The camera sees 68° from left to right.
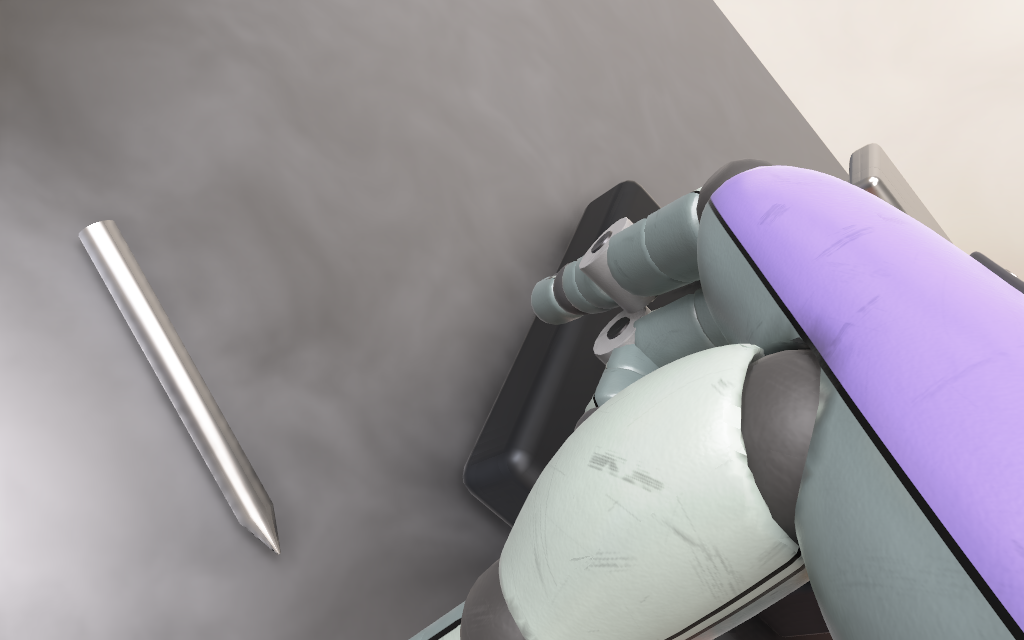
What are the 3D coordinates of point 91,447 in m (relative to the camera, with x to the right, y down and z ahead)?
(-0.109, 0.033, 0.196)

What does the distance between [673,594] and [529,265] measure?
0.26 m

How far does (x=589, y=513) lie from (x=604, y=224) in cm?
26.2

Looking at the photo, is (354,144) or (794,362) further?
(354,144)

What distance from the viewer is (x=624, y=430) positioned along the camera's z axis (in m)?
0.09

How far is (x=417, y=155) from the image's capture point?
31.9 cm

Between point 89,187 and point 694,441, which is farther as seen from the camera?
point 89,187

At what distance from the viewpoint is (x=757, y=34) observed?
51.95 inches

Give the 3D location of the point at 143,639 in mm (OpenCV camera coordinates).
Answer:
(-91, 79, 187)

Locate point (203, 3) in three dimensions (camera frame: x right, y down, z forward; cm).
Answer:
(-11.2, -11.5, 27.4)

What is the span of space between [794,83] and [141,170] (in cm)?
133.7

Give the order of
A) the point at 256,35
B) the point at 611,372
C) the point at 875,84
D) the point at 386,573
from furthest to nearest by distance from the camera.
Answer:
the point at 875,84, the point at 256,35, the point at 386,573, the point at 611,372

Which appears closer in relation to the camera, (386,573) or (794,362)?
(794,362)

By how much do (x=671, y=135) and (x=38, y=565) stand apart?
411 mm

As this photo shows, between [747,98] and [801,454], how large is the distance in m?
0.57

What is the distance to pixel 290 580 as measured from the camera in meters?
0.22

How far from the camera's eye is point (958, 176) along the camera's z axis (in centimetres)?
136.8

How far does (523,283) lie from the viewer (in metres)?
0.33

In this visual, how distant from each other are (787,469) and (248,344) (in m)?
0.19

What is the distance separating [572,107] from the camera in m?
0.41

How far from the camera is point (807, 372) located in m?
0.08

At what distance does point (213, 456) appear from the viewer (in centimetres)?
20.7

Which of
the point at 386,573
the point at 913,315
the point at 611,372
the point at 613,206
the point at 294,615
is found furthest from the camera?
the point at 613,206
